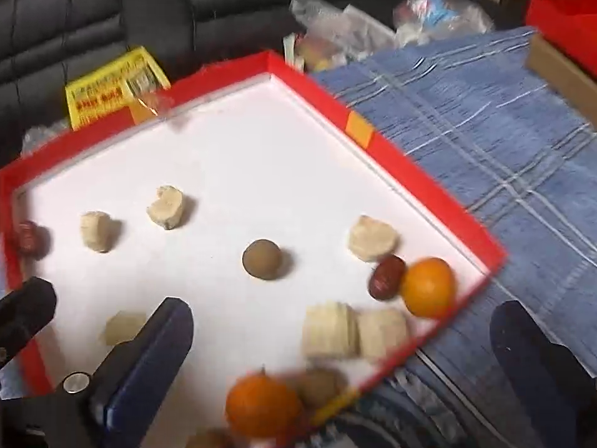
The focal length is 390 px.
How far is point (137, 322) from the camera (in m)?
0.17
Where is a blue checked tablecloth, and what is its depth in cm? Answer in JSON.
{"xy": [565, 195], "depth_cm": 26.9}
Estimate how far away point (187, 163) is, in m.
0.27
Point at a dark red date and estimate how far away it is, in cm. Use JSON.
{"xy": [385, 277], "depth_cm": 20.3}
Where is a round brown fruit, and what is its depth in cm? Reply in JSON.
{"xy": [262, 258], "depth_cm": 20.7}
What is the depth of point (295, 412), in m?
0.15
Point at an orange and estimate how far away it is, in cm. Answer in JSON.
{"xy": [263, 405], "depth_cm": 14.5}
